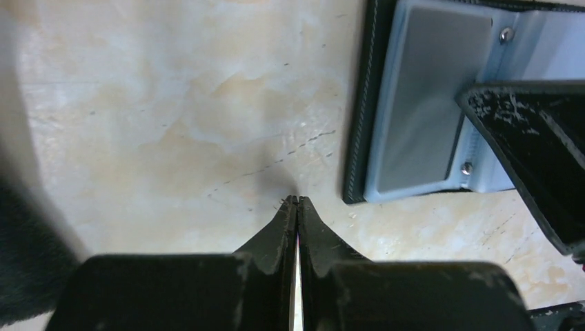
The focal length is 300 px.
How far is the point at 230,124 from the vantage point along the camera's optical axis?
13.0 cm

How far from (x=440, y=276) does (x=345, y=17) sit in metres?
0.121

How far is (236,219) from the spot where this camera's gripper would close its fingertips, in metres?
0.031

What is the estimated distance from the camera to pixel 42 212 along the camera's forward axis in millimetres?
121

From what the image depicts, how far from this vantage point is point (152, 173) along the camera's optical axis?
0.128m

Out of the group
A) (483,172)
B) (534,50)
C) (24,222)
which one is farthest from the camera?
(483,172)

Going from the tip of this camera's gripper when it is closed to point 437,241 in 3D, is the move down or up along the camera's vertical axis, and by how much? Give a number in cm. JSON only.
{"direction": "down", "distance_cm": 3.2}

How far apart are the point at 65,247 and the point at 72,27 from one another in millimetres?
91

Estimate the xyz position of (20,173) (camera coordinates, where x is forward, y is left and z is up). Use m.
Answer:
(0.114, 0.107, -0.003)

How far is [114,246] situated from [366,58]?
144 mm

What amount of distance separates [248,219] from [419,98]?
10.3cm

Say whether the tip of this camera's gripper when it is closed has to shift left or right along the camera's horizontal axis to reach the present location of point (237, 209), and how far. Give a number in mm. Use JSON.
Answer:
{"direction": "left", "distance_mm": 30}

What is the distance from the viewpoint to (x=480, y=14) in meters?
0.135

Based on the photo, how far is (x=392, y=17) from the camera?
0.420ft

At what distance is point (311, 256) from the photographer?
77mm

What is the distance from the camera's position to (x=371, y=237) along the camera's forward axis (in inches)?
7.13

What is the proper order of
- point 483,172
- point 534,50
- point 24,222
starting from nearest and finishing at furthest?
point 24,222, point 534,50, point 483,172

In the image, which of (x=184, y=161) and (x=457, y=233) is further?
(x=457, y=233)

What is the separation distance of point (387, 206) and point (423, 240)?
4.5 centimetres

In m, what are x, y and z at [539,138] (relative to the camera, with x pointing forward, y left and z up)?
(0.120, -0.098, 0.011)

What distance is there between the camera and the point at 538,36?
0.483 ft

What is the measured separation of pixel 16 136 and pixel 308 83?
115mm

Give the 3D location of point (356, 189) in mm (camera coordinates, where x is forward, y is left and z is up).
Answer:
(158, -31, -13)

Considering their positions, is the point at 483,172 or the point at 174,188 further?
the point at 483,172

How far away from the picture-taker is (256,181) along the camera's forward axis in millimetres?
144

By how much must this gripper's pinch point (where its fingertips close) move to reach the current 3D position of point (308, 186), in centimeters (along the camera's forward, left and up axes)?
(0.5, -0.5, 0.8)

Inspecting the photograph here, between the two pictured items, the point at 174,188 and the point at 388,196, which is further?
the point at 388,196
